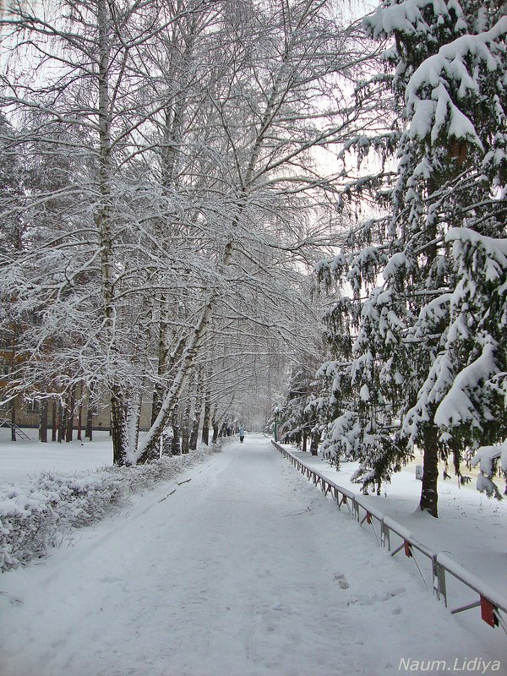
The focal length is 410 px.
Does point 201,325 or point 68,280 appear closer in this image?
point 68,280

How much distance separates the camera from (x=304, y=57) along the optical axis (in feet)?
27.5

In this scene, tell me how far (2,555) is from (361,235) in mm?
7870

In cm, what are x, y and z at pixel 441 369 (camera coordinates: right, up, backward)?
(235, -40, -518)

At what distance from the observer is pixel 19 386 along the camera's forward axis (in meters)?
7.42

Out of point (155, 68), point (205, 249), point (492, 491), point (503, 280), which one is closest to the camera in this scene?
point (503, 280)

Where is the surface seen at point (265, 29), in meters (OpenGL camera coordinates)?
(0.24, 5.92, -7.95)

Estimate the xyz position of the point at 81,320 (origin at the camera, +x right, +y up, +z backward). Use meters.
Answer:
(-3.11, 0.31, -7.49)

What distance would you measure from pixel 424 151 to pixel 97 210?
640cm

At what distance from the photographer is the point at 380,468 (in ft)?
29.4

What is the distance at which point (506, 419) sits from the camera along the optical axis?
4.68 meters

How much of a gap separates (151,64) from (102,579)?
8.99 meters

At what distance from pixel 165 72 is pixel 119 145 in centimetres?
162

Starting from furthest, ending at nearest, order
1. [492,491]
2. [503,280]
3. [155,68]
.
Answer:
[155,68] > [492,491] > [503,280]

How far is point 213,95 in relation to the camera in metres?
8.60

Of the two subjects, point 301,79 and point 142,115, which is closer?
point 142,115

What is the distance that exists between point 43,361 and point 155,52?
7.12 meters

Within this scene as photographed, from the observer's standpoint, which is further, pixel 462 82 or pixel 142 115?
pixel 142 115

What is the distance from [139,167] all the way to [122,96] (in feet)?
7.81

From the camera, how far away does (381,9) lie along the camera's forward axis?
18.1ft

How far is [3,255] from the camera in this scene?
7324mm

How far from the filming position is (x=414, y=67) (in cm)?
591

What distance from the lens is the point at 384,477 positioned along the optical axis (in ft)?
29.9
